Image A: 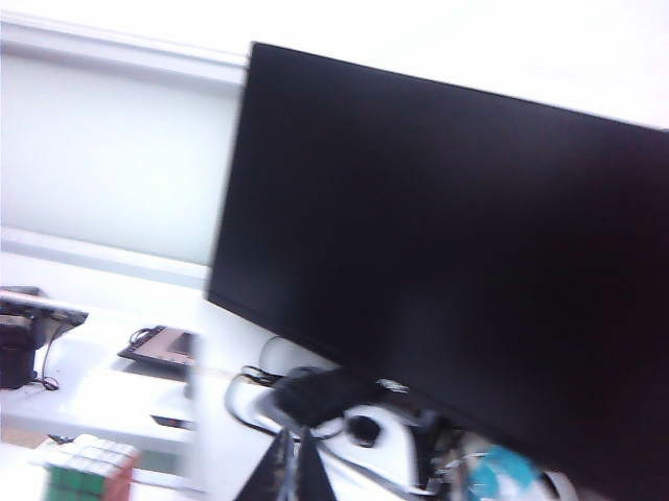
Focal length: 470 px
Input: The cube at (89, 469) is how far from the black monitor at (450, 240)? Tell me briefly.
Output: Around 0.382 m, point to point.
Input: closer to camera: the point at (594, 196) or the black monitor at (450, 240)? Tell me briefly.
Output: The point at (594, 196), I think.
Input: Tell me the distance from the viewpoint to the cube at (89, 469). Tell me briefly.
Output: 0.415 m or so.
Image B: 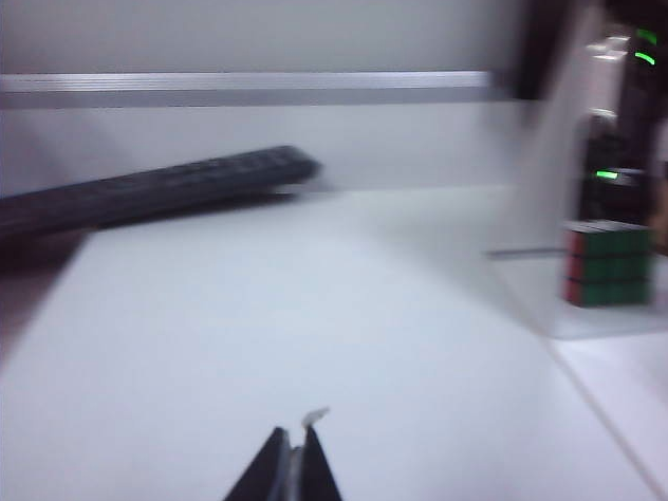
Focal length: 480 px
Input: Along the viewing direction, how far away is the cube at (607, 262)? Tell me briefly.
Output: It's roughly 0.337 m from the lens.
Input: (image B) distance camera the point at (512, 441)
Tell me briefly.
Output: 0.228 m, roughly.
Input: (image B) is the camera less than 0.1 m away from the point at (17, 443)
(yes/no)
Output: No
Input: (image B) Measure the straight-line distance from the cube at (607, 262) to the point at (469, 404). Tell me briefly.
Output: ~0.167 m
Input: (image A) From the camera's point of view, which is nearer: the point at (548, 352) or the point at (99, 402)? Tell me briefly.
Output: The point at (548, 352), I think.
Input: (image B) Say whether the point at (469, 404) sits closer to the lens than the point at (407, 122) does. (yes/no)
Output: Yes
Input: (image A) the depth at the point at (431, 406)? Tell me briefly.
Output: 0.504 m or so.
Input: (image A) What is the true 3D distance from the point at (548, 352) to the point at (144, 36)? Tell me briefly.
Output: Looks like 0.601 m.
